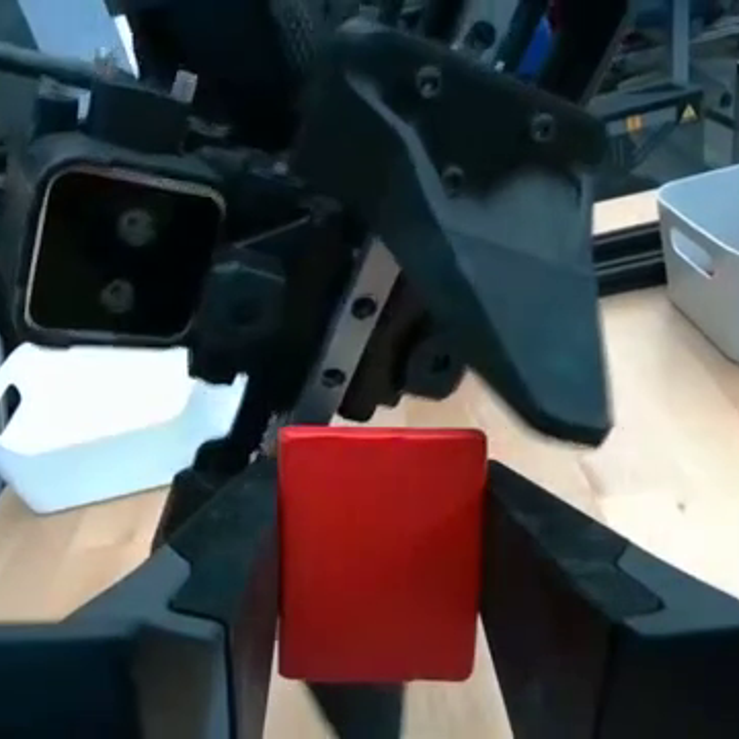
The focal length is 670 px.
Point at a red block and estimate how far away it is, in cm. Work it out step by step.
Position in the image: (380, 485)
Opposite edges: (381, 430), (381, 680)
Span in the image = 680 − 430 = 250 px
Actual span ≈ 3.6 cm
Distance from the camera = focal length × actual span ÷ span in the image = 670 × 3.6 ÷ 250 = 9.6 cm
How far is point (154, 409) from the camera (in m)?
0.55
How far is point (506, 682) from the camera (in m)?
0.09
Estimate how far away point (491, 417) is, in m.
0.44
